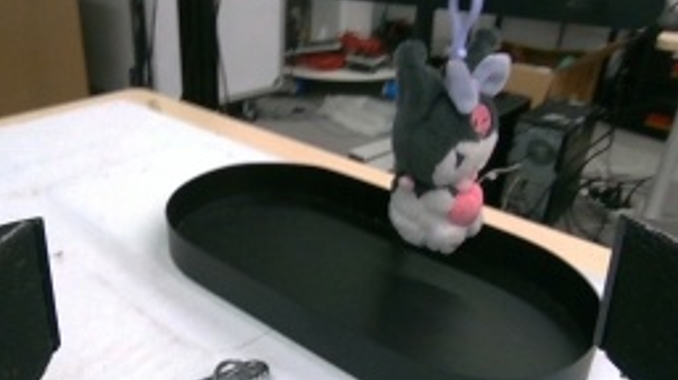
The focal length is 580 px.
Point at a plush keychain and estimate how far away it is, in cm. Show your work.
Position in the image: (444, 127)
Edge pixels: (397, 111), (494, 114)
Size in the image = √((494 - 397)² + (114 - 111)²) = 97 px
Real size ≈ 5.4 cm
Distance = focal length × real size / size in the image = 580 × 5.4 / 97 = 32.3 cm
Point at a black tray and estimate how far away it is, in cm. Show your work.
Position in the image: (460, 328)
Edge pixels: (166, 215), (588, 365)
Size in the image = √((588 - 166)² + (365 - 215)²) = 448 px
Real size ≈ 28.8 cm
Distance = focal length × real size / size in the image = 580 × 28.8 / 448 = 37.3 cm
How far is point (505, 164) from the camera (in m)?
1.734
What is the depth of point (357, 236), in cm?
43.5
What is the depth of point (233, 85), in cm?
258.5
